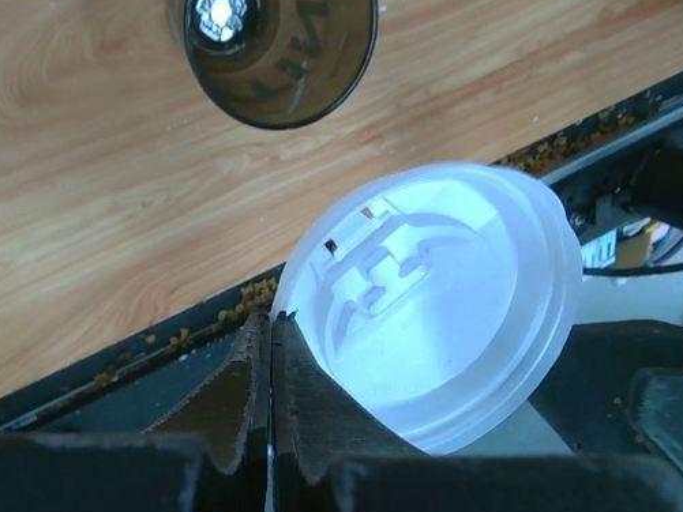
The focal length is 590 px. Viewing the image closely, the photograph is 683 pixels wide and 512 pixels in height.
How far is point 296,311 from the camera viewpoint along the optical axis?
0.142m

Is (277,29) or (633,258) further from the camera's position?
(633,258)

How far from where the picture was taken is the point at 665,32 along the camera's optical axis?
49.4 cm

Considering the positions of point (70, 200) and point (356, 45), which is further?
point (70, 200)

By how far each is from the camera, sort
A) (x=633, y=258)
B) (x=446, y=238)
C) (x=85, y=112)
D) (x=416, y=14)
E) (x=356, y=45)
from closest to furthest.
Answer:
(x=446, y=238)
(x=356, y=45)
(x=85, y=112)
(x=416, y=14)
(x=633, y=258)

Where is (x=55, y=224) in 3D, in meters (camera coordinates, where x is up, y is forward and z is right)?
(0.019, 0.323, -0.165)

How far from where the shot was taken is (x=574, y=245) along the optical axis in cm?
16.7

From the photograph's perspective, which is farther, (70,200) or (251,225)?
(251,225)

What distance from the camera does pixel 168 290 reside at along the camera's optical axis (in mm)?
376

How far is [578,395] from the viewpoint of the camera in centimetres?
20.6

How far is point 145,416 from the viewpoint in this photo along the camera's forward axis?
0.408 m

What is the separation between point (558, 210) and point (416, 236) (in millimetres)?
38

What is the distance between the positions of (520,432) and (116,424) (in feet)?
1.355

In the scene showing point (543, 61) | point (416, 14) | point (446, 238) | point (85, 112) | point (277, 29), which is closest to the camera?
point (446, 238)

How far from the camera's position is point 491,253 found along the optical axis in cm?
16.9

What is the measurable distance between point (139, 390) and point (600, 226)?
16.42 inches

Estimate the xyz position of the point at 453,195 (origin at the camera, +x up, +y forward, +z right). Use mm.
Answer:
(15, 150, 27)

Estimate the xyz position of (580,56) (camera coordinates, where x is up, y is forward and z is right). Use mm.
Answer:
(150, 461, 177)

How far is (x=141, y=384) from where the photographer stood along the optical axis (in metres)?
0.396

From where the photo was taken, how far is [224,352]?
417mm

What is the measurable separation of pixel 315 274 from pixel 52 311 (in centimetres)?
26.5

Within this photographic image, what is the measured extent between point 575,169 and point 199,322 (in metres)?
0.330

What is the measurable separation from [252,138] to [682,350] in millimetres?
249
